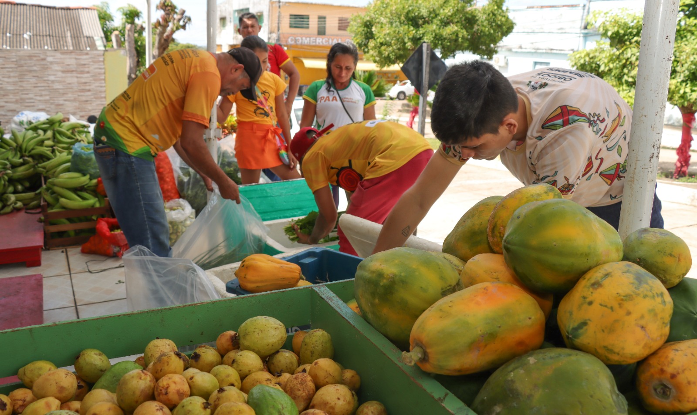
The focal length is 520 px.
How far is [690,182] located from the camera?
9555 millimetres

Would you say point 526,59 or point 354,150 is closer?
point 354,150

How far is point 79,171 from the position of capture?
523 centimetres

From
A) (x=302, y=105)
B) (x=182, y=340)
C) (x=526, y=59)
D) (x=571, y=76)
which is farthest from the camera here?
(x=526, y=59)

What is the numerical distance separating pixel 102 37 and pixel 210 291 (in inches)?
410

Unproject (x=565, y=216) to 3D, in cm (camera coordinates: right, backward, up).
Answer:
(44, -105, -2)

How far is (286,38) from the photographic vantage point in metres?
35.8

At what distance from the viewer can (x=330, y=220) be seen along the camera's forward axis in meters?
3.29

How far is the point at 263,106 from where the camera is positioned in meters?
4.98

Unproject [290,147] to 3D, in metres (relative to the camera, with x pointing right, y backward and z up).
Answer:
(-0.39, -3.55, 0.41)

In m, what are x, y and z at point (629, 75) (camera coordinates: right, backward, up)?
(4.81, -8.89, 2.27)

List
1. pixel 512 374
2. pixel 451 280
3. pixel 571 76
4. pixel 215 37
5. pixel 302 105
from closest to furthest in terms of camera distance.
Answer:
pixel 512 374 < pixel 451 280 < pixel 571 76 < pixel 215 37 < pixel 302 105

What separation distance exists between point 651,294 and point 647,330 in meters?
0.07

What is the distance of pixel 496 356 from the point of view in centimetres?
101

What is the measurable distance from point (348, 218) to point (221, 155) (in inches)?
129

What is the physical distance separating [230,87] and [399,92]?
28.1m

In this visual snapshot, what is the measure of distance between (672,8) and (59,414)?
2.24 m

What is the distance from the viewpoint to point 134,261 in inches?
111

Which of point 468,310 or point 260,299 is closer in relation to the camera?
point 468,310

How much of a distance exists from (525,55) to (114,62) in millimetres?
20551

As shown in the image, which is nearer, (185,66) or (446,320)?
(446,320)

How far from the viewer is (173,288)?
2.74 m

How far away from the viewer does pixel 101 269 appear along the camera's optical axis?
4.54 meters
